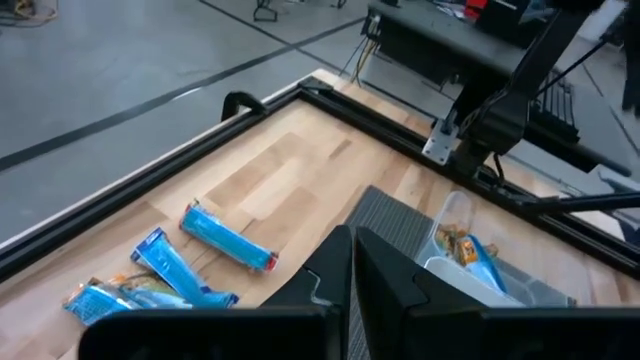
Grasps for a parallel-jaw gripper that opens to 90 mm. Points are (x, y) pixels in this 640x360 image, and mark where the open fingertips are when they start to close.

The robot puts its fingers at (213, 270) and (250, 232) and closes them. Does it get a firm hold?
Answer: Yes

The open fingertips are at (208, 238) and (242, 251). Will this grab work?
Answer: No

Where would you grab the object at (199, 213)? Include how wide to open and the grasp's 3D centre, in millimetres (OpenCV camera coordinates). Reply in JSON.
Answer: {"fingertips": [[203, 264], [243, 227]], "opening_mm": 68, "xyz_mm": [-116, 73, 382]}

